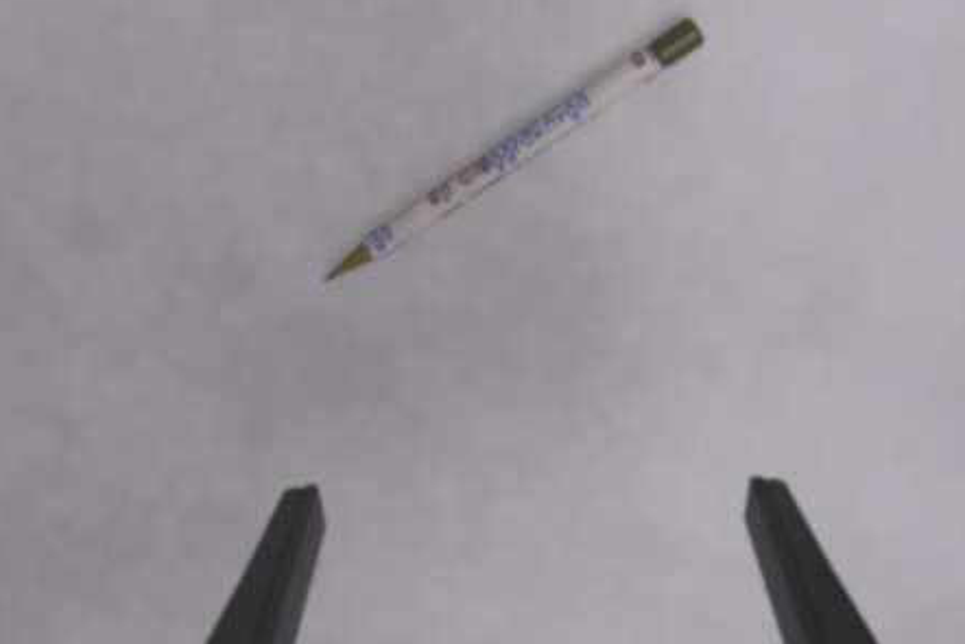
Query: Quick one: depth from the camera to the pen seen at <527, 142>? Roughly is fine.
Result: Approximately 0.19 metres.
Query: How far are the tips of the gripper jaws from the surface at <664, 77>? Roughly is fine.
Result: Approximately 0.11 metres.
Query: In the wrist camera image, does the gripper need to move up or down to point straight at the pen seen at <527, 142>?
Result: Up.
